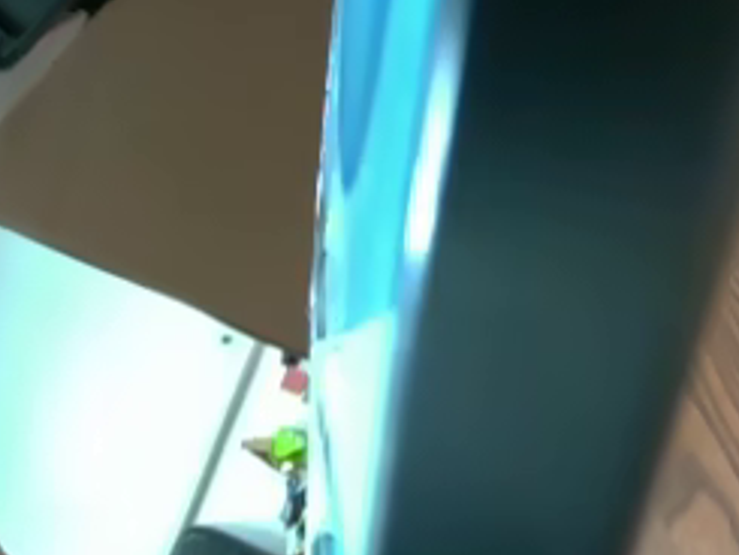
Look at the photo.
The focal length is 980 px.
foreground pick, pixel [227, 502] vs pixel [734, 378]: pixel [734, 378]
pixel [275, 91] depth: 79.1cm
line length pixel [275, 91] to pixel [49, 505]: 243.8cm
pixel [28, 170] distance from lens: 81.8cm
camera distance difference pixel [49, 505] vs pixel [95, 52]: 211.8cm
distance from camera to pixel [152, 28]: 77.4cm
